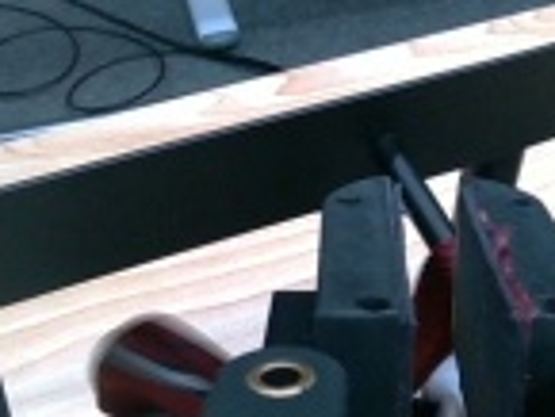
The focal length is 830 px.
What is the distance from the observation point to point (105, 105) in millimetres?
1361

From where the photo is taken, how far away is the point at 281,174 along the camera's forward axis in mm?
128

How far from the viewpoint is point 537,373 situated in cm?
7.5

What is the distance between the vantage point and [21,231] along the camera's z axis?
0.376ft

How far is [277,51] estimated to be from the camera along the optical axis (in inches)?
55.50

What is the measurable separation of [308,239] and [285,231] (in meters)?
0.011

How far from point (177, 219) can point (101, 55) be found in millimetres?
1368

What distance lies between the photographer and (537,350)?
74 millimetres

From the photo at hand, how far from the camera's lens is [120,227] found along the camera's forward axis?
12.4 centimetres

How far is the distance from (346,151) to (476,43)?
0.336m

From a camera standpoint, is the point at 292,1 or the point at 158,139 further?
the point at 292,1

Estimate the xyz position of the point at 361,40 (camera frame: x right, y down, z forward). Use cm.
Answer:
(14.6, -28.9, 141.8)

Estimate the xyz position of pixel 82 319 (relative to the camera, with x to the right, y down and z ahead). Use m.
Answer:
(-0.077, 0.044, 0.338)

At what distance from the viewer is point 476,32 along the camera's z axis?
43.8cm

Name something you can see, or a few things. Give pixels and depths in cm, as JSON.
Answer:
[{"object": "black peg rack", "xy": [300, 154], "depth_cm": 12.6}]

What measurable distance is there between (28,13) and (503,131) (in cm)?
150.5
